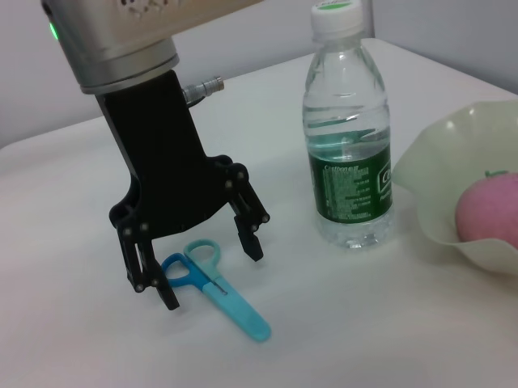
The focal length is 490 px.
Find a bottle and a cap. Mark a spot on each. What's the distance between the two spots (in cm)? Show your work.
Bottle: pixel (346, 116), depth ≈ 32.1 cm
Cap: pixel (337, 19), depth ≈ 29.3 cm
Gap across the image ≈ 5.4 cm
Depth gap = 32.1 − 29.3 = 2.8 cm
Total distance = √(gap across the image² + depth gap²) = √(5.4² + 2.8²) = 6.1 cm
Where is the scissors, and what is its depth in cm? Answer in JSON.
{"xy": [204, 275], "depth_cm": 37.6}
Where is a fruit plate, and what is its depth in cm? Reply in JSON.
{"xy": [473, 141], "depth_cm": 40.7}
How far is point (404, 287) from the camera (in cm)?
33.8
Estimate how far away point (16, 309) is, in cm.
39.3
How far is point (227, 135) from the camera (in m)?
0.592
